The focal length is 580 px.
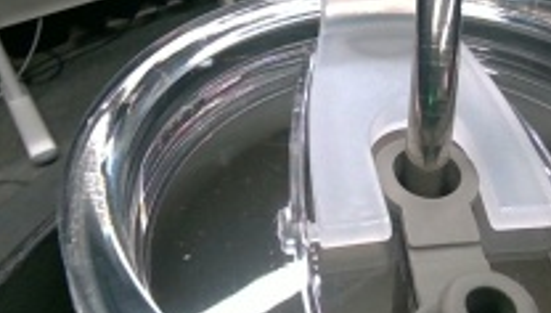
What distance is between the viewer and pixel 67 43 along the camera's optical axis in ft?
7.091

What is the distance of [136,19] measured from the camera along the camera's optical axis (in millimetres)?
2208

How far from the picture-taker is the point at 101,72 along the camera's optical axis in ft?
6.660

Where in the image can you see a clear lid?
(515, 176)

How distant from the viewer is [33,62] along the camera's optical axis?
2.067m

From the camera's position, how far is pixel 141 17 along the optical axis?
7.249 feet

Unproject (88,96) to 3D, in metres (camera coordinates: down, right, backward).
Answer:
(-0.190, -0.581, -1.917)

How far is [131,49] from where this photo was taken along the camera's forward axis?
2.138 m

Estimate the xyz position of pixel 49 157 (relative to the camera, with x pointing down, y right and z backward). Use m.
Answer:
(0.002, -0.607, -1.669)

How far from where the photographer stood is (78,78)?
2018 mm

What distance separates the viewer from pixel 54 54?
2142 millimetres
